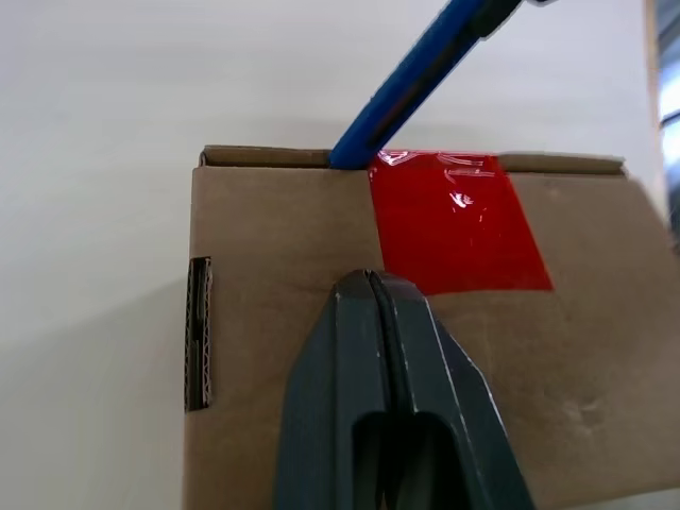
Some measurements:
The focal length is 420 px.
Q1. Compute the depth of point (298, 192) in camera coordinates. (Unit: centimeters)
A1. 11.2 cm

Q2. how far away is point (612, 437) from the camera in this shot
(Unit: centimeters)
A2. 9.6 cm

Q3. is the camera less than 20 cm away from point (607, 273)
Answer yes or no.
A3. yes

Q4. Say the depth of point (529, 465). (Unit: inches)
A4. 3.5 in

